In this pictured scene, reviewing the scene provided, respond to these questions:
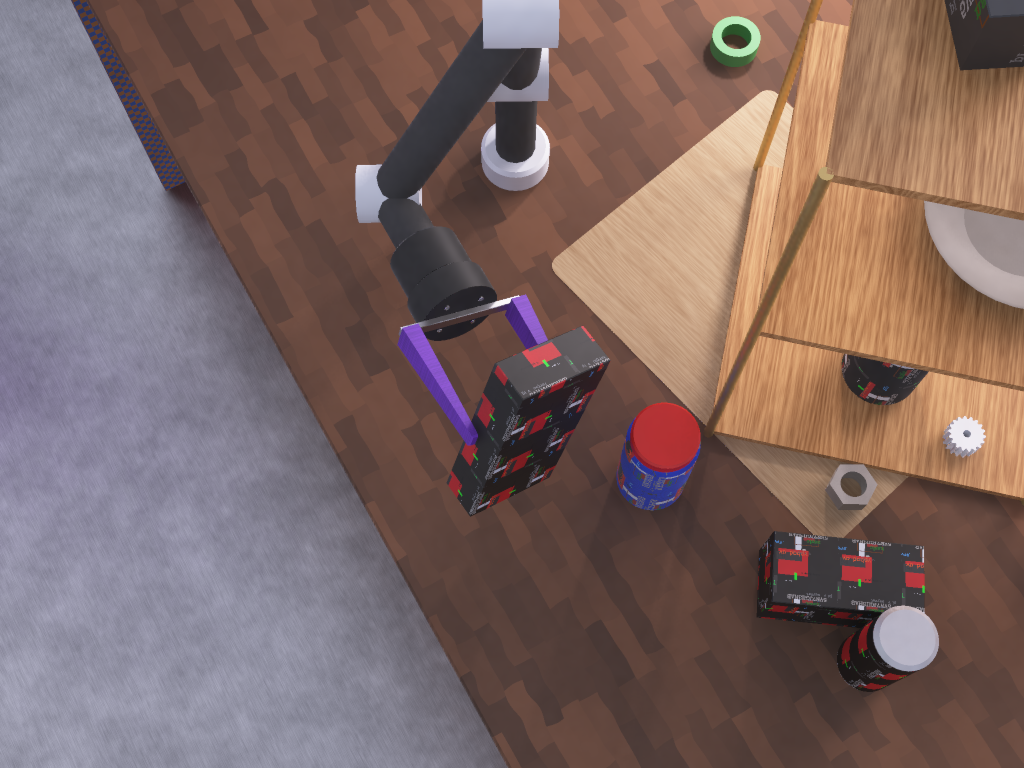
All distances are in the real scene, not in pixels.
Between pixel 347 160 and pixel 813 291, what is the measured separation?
0.548 m

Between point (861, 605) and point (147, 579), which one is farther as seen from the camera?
point (147, 579)

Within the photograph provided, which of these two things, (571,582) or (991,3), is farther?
(571,582)

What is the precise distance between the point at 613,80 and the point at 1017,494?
1.926 ft

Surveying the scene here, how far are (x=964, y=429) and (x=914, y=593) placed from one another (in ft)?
0.618

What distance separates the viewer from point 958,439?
1.234 meters

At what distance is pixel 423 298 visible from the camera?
1.139 metres

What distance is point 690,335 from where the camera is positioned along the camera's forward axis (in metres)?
1.300

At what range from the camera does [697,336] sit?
1.299 metres

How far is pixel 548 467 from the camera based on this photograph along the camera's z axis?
1.173 meters

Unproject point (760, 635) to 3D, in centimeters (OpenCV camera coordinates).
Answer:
(22.6, 22.9, 119.7)

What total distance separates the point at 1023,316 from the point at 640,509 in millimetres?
387

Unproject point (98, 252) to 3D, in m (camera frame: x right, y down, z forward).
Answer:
(-0.643, -0.205, 2.048)

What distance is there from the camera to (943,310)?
1.034 metres

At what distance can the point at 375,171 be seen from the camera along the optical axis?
1.204 meters

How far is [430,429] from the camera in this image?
1265 millimetres

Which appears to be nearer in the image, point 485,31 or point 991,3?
point 991,3

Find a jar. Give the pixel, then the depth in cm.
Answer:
[658, 456], 111.7 cm
